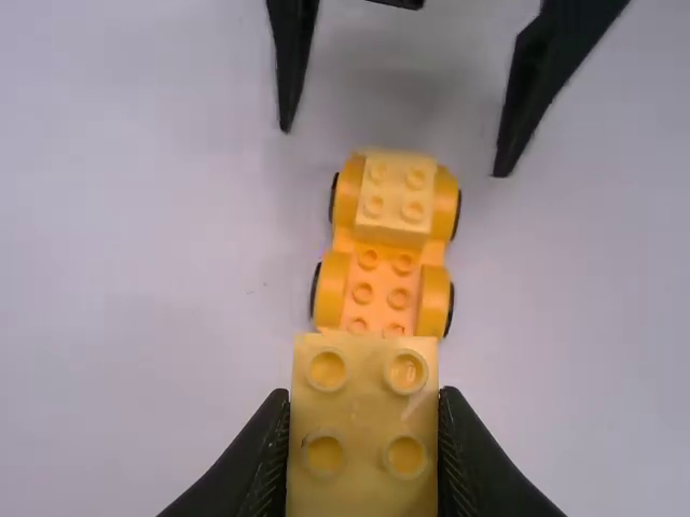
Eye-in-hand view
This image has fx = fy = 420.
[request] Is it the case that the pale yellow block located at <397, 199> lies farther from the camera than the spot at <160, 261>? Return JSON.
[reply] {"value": false}
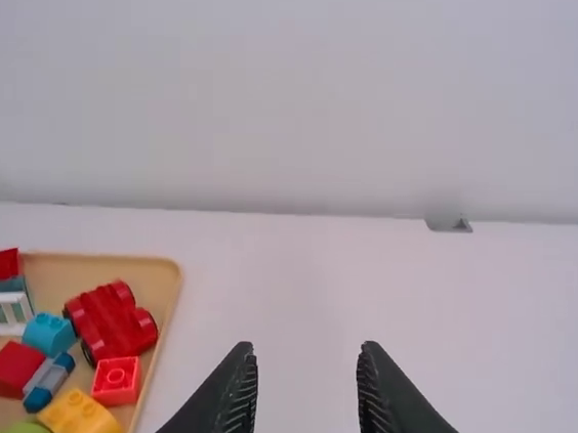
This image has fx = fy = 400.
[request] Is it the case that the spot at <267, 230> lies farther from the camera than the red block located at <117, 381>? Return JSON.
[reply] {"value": true}
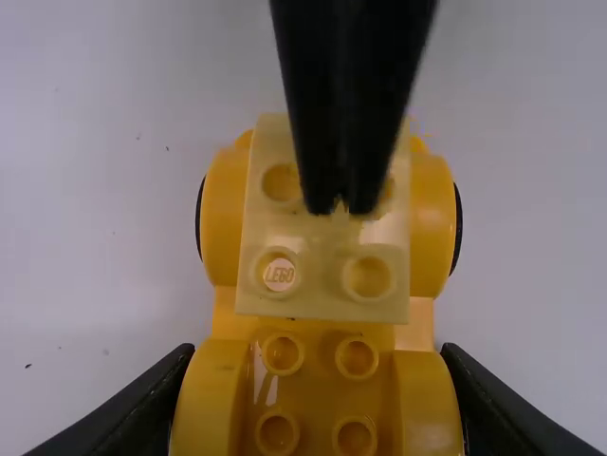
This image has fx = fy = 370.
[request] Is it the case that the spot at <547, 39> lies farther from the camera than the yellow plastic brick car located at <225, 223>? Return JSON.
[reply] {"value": true}
